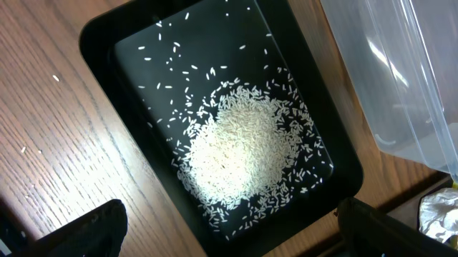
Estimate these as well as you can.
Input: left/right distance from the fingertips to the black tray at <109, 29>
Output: Something like 0.109 m to the left.
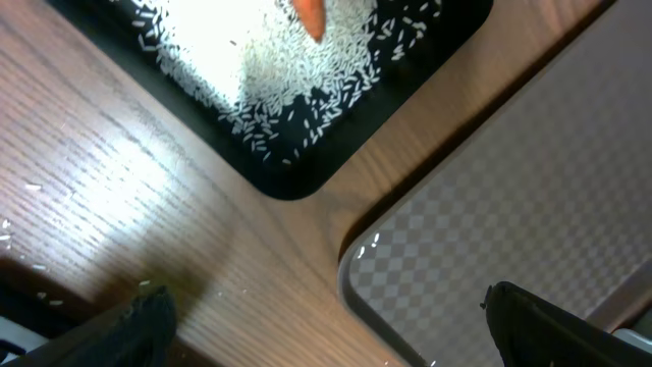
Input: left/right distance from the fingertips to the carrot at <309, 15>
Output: Something like 0.011 m to the left.
